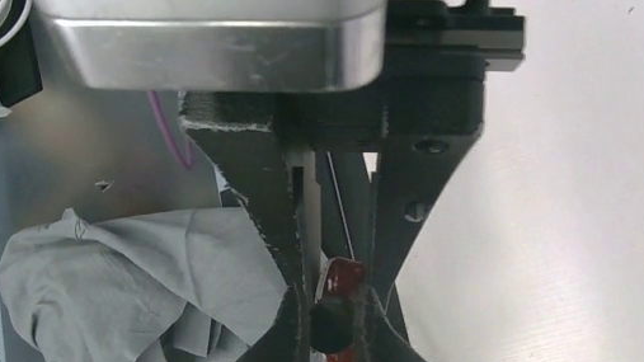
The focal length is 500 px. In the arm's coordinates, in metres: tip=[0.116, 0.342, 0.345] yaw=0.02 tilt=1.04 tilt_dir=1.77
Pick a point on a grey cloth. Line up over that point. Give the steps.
Grey cloth: pixel (93, 294)
Going straight down, the gripper lands at: (439, 303)
Gap right in the picture ≈ -0.308 m
Gap up in the picture ≈ 0.008 m
Picture right, in the arm's axes = (cos(yaw), sin(yaw)) = (cos(0.02), sin(0.02)) = (1.000, 0.020)
Picture up, in the arm's axes = (-sin(yaw), cos(yaw)) = (-0.020, 1.000)
Move = gap right × picture right + gap up × picture up = -0.308 × (1.000, 0.020) + 0.008 × (-0.020, 1.000) = (-0.308, 0.002) m
Target = tip + move = (0.116, 0.342) + (-0.308, 0.002) = (-0.192, 0.344) m
Distance to move = √((-0.308)² + 0.002²) = 0.308 m
Lined up before moving (within 0.02 m)? 0.308 ≥ 0.02, so no
